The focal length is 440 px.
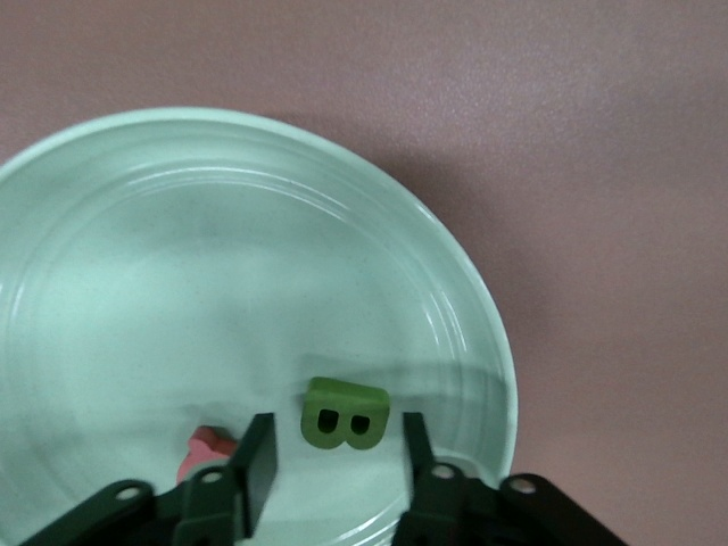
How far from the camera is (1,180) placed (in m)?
0.126

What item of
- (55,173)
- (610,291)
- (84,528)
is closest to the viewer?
(84,528)

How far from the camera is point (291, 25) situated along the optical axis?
0.443ft

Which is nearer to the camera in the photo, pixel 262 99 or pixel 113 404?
pixel 262 99

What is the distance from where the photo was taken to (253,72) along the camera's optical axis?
0.139 metres

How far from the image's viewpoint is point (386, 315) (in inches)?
6.07

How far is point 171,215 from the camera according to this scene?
14.8 cm

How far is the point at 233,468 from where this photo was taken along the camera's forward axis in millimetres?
120

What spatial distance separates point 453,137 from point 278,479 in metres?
0.145

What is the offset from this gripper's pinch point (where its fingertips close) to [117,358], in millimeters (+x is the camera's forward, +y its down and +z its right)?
(0, -28, -83)

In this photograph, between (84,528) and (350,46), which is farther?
(350,46)

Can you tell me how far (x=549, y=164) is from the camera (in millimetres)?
142

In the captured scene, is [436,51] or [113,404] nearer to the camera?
[436,51]

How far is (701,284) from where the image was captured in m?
0.150

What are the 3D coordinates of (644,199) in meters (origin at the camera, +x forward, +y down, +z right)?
(0.143, -0.025, 0.091)

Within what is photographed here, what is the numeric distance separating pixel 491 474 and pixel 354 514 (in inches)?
2.53

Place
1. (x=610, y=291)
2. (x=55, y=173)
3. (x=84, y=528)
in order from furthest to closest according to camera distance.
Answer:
1. (x=610, y=291)
2. (x=55, y=173)
3. (x=84, y=528)

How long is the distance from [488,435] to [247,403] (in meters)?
0.088

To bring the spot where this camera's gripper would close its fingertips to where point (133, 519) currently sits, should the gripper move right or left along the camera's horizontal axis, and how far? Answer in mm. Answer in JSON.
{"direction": "left", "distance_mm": 43}

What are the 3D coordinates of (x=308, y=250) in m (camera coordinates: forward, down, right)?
(0.150, -0.008, -0.020)

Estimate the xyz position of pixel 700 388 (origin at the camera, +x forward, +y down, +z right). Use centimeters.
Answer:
(16.0, 4.2, 12.2)

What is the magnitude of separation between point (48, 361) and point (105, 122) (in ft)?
0.324

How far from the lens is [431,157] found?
0.143 metres

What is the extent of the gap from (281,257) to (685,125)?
0.136 metres

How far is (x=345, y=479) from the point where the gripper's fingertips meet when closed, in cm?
2.4

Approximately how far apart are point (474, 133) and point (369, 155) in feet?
0.113

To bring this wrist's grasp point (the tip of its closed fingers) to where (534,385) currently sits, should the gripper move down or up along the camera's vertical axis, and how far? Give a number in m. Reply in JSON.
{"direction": "up", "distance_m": 0.019}
